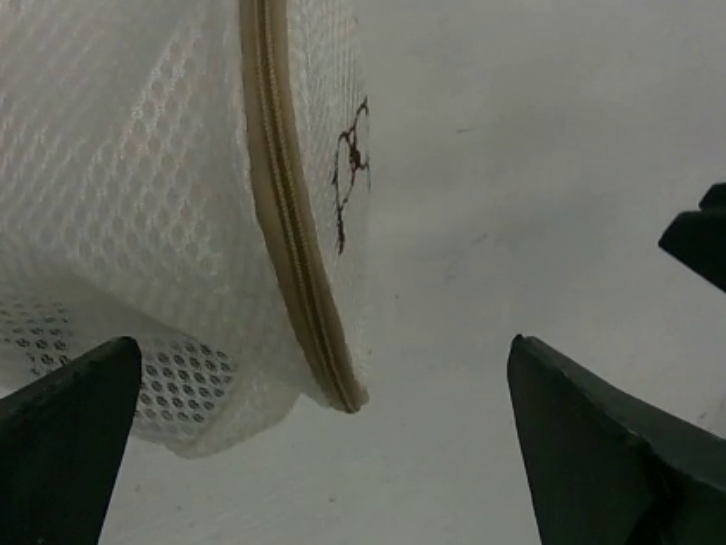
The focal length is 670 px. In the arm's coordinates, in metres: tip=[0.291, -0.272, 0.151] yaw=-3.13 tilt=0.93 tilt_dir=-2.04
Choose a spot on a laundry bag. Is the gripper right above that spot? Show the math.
Laundry bag: at (119, 145)
Where the gripper would land: (295, 335)
Error right in the picture ≈ -0.038 m
Error up in the picture ≈ 0.044 m
Picture right, in the arm's axes = (cos(yaw), sin(yaw)) = (cos(-3.13), sin(-3.13)) = (-1.000, -0.012)
Picture up, in the arm's axes = (-sin(yaw), cos(yaw)) = (0.012, -1.000)
Move = error right × picture right + error up × picture up = -0.038 × (-1.000, -0.012) + 0.044 × (0.012, -1.000) = (0.039, -0.044) m
Goal = tip + move = (0.291, -0.272) + (0.039, -0.044) = (0.330, -0.316) m
Length of the move = √(0.039² + (-0.044)²) = 0.059 m
Lined up (within 0.02 m)? 0.059 ≥ 0.02, so no
